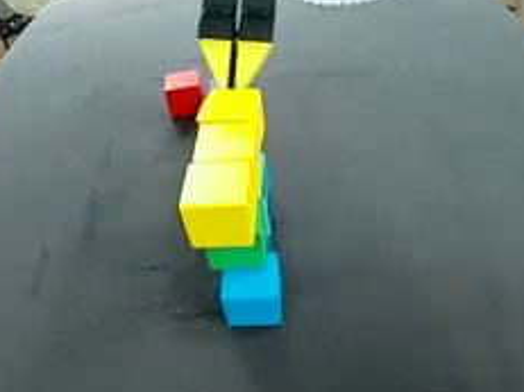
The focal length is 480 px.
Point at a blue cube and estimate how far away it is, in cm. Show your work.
Location: (248, 291)
Opposite edges: (220, 292), (279, 289)
Size in pixels = sqrt((279 - 220)^2 + (292 - 289)^2) = 59 px
True size: about 3.1 cm
Distance = focal length * true size / size in pixels = 480 * 3.1 / 59 = 25.2 cm
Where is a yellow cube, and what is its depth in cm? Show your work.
Location: (218, 193)
Opposite edges: (220, 162), (220, 245)
Size in pixels = 245 - 162 = 83 px
True size: about 3.9 cm
Distance = focal length * true size / size in pixels = 480 * 3.9 / 83 = 22.6 cm
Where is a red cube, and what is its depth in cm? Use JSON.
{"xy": [182, 87], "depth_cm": 38.2}
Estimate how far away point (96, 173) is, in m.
0.371
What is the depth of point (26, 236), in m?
0.336
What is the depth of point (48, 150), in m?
0.402
